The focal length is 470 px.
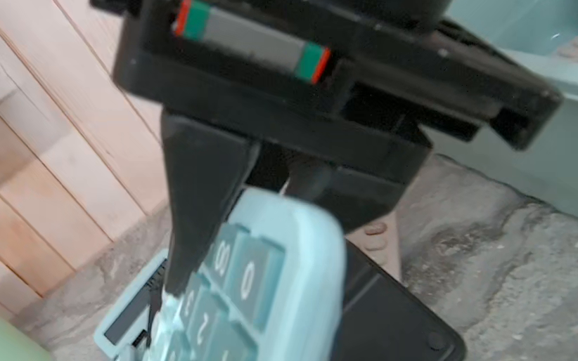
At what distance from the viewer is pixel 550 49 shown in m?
0.49

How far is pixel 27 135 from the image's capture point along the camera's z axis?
55.7cm

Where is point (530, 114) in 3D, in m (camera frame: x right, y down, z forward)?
(0.048, -0.012, 0.107)

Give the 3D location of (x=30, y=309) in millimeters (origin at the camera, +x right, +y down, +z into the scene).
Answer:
(-353, 165, 588)

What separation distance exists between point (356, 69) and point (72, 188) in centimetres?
59.9

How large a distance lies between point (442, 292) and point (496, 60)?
280mm

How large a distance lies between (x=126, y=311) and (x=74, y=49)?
1.002ft

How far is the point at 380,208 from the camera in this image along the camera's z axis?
12.1 centimetres

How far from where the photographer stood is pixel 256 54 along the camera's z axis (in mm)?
89

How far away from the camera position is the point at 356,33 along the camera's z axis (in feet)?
0.29

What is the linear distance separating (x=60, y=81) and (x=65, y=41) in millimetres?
47

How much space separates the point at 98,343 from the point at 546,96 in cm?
43.7

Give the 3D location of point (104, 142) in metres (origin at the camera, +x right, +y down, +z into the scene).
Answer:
(-0.248, -0.046, 0.600)

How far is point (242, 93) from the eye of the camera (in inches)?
3.68

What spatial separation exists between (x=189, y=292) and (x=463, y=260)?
0.29 m

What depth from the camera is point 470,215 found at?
397 millimetres

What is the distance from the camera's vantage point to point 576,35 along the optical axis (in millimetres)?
483

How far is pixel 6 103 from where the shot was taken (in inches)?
21.04
